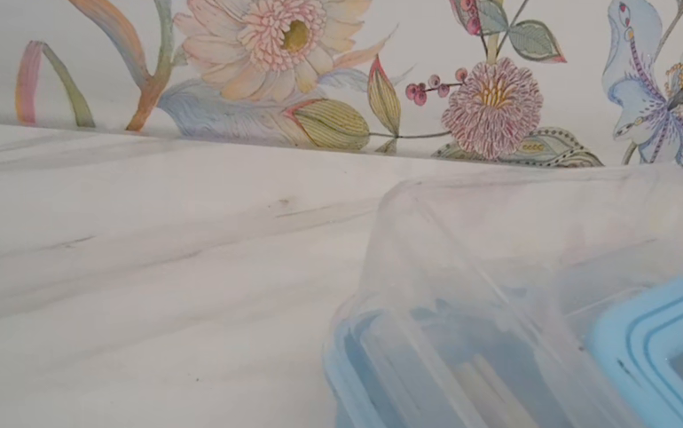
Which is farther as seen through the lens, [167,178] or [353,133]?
[353,133]

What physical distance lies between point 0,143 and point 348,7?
254 millimetres

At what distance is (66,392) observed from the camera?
258mm

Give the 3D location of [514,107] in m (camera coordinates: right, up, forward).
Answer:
(0.157, 0.086, 0.541)

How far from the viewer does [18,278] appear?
316 mm

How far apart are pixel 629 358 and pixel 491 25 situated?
42.2cm

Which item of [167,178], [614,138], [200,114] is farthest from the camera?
[614,138]

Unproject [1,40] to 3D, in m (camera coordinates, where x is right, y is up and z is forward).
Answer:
(-0.230, 0.106, 0.469)

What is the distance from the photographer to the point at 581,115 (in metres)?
0.55

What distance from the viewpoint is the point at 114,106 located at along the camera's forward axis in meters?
0.50

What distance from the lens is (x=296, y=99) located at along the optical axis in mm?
513

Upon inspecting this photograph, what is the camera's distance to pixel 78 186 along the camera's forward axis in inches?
15.53

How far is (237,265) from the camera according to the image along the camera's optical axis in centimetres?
34.8

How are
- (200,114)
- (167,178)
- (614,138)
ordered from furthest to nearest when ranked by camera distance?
(614,138) > (200,114) > (167,178)

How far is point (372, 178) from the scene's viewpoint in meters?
0.46

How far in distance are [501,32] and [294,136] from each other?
0.620ft

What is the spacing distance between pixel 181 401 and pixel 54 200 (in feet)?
0.57

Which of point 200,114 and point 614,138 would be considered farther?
point 614,138

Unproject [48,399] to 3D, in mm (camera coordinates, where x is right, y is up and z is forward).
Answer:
(-119, -73, 255)

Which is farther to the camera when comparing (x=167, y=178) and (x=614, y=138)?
(x=614, y=138)

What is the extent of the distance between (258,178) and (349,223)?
74 mm

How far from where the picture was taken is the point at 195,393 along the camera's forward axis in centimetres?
26.5

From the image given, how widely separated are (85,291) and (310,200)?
157 mm
